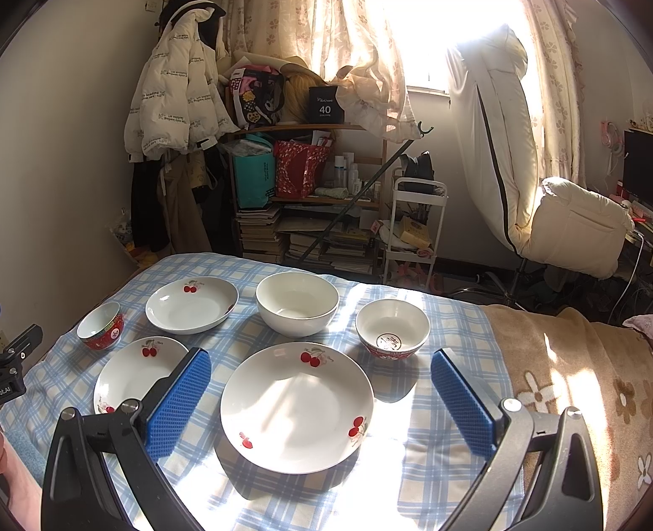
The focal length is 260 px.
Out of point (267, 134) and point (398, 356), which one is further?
point (267, 134)

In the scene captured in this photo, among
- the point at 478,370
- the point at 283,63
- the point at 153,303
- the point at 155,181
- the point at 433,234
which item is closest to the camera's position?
the point at 478,370

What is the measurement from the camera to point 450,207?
4.004ft

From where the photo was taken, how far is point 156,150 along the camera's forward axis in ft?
2.406

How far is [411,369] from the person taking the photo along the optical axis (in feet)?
1.145

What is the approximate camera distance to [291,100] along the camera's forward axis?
3.089ft

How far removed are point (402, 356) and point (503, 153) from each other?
0.621 m

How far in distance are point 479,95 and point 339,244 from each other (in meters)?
0.851

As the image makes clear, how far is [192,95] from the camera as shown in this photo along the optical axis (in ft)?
2.556

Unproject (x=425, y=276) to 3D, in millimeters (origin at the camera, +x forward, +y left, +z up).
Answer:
(1233, -492, -50)

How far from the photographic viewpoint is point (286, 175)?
1.070 m

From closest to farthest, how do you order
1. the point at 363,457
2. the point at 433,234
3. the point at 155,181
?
the point at 363,457, the point at 155,181, the point at 433,234

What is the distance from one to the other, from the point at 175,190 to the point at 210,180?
0.638ft

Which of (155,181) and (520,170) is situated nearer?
(520,170)

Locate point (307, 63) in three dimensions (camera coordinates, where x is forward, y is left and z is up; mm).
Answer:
(1005, 88, 1009)

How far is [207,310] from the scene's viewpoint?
458 millimetres

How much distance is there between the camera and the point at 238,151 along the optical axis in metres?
0.985

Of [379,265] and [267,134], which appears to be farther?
[379,265]

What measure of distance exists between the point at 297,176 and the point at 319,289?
2.453 ft

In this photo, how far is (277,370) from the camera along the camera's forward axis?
1.130ft

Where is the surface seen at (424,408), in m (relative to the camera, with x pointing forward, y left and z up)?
(0.288, -0.131, -0.187)

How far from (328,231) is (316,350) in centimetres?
78.2

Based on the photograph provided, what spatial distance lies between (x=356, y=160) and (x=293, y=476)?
47.77 inches
